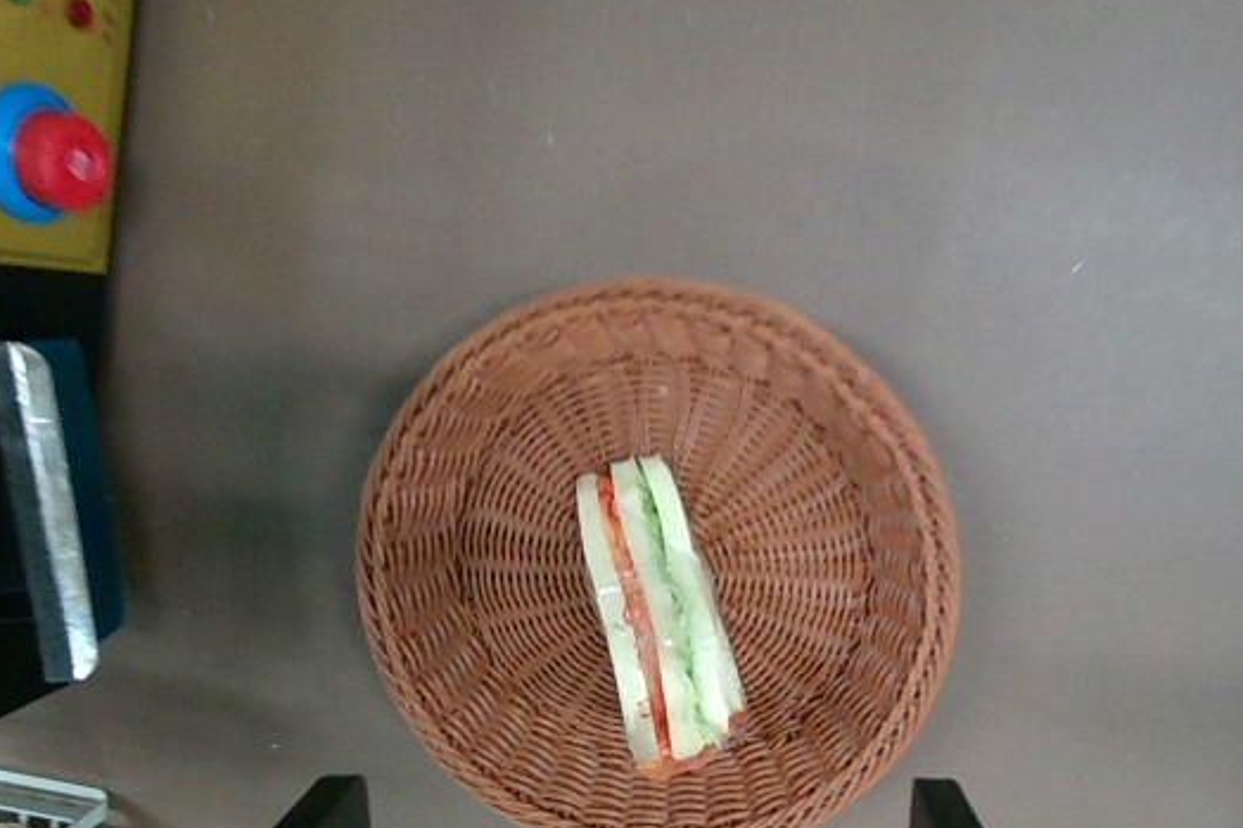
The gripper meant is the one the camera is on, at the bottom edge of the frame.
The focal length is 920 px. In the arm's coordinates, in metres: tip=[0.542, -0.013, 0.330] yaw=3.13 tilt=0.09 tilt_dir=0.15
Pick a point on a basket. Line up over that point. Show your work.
Basket: at (812, 485)
Going straight down, the gripper lands at: (739, 490)
Error right in the picture ~ 0.037 m
Error up in the picture ~ 0.001 m
Picture right, in the arm's axes = (cos(yaw), sin(yaw)) = (cos(3.13), sin(3.13)) = (-1.000, 0.012)
Picture up, in the arm's axes = (-sin(yaw), cos(yaw)) = (-0.012, -1.000)
Move = error right * picture right + error up * picture up = 0.037 * (-1.000, 0.012) + 0.001 * (-0.012, -1.000) = (-0.037, -0.001) m
New position = tip + move = (0.542, -0.013) + (-0.037, -0.001) = (0.505, -0.014) m
Distance to move = sqrt((-0.037)**2 + (-0.001)**2) = 0.037 m
Lined up before the move (within 0.02 m)? 0.037 >= 0.02, so no
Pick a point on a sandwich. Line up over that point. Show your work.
Sandwich: at (653, 591)
Going straight down, the gripper lands at: (739, 490)
Error right in the picture ~ -0.036 m
Error up in the picture ~ -0.036 m
Picture right, in the arm's axes = (cos(yaw), sin(yaw)) = (cos(3.13), sin(3.13)) = (-1.000, 0.012)
Picture up, in the arm's axes = (-sin(yaw), cos(yaw)) = (-0.012, -1.000)
Move = error right * picture right + error up * picture up = -0.036 * (-1.000, 0.012) + (-0.036) * (-0.012, -1.000) = (0.036, 0.036) m
New position = tip + move = (0.542, -0.013) + (0.036, 0.036) = (0.578, 0.023) m
Distance to move = sqrt(0.036**2 + 0.036**2) = 0.051 m
Lined up before the move (within 0.02 m)? 0.051 >= 0.02, so no
